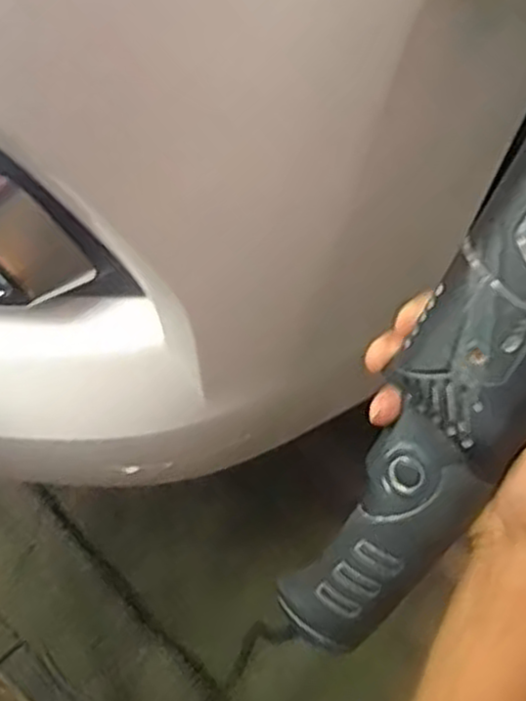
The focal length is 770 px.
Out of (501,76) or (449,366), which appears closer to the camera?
(449,366)

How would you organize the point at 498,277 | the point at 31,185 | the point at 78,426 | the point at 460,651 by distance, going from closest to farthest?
the point at 498,277
the point at 460,651
the point at 31,185
the point at 78,426

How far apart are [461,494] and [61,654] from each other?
2.315ft

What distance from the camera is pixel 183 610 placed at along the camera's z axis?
901 mm

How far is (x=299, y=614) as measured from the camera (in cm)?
36.6

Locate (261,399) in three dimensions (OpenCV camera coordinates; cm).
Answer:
(-0.1, 3.1, 49.8)

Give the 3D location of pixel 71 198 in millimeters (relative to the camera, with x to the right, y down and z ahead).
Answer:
(-100, -79, 403)

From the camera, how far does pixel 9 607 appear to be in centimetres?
92.4

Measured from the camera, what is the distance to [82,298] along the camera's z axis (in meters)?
0.471

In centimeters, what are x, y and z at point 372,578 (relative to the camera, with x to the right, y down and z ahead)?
(4.9, 10.2, 34.9)

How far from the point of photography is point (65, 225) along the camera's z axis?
42.8cm

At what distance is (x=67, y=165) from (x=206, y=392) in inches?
6.53

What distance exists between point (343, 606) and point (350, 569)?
0.064 ft

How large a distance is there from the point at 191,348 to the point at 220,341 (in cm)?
1.9

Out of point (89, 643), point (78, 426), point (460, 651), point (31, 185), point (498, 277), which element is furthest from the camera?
point (89, 643)

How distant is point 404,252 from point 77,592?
68.6cm

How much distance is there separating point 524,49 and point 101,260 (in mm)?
250

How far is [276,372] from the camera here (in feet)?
1.559

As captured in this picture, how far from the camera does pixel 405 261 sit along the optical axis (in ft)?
1.380

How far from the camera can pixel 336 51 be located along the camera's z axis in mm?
348

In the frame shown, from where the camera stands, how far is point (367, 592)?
0.352 metres

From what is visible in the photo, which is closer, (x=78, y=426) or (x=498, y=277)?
(x=498, y=277)

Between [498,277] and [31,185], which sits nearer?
[498,277]
